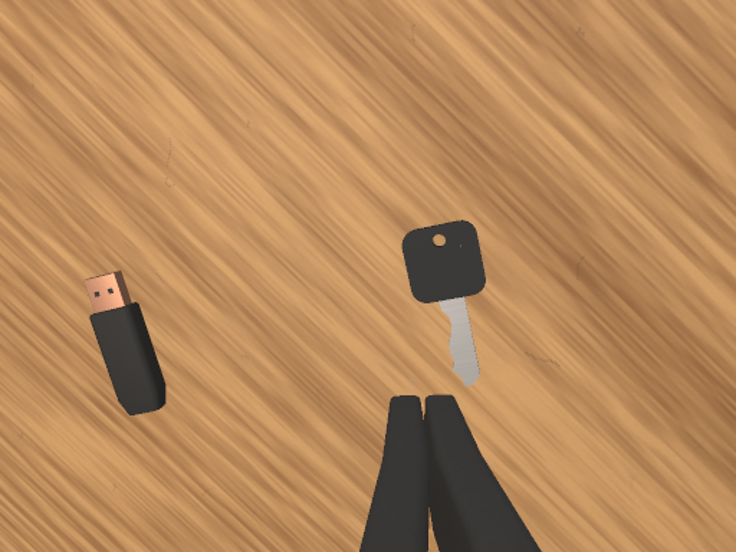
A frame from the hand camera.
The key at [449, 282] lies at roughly 0.183 m from the camera.
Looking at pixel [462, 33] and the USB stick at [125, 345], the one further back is the USB stick at [125, 345].
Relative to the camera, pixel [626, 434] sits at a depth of 0.187 m.
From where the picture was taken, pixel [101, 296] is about 0.200 m away.
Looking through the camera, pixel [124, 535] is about 0.227 m away.
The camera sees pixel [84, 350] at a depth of 0.213 m.
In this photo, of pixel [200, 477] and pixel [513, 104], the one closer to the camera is pixel [513, 104].
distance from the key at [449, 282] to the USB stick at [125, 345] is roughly 0.110 m
